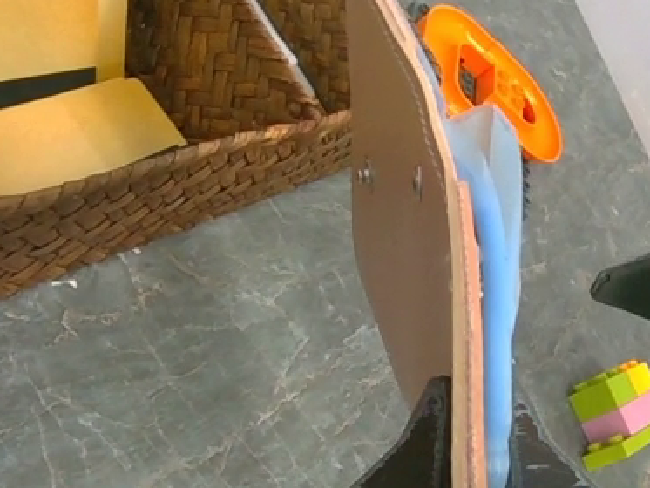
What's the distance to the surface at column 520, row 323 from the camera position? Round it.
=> 0.47 meters
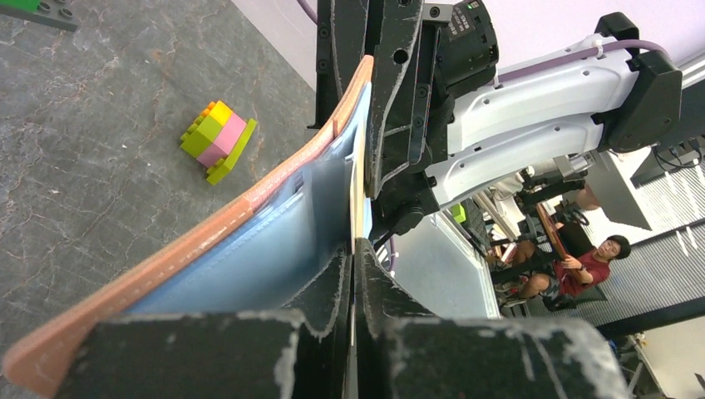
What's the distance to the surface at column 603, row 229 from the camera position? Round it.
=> 3.71 meters
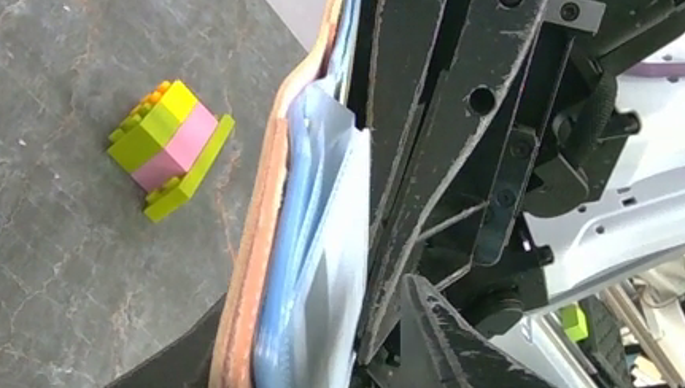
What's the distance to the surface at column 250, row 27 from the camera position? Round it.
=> 0.64 meters
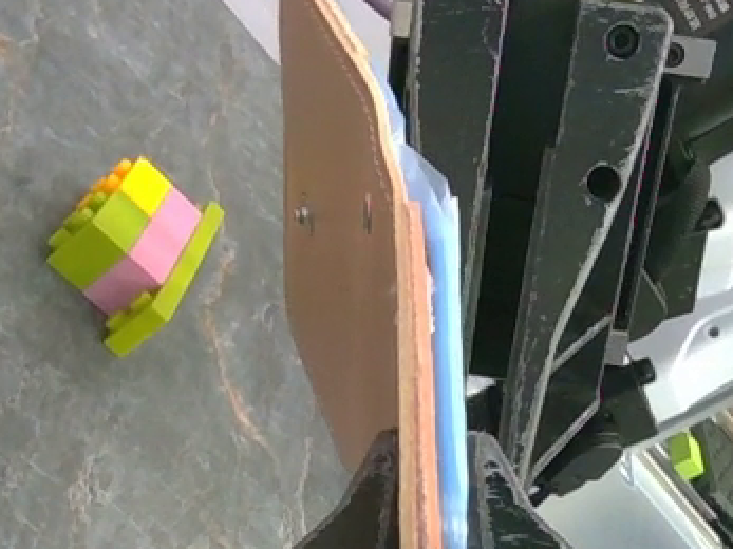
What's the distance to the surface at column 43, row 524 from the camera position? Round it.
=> 0.32 meters
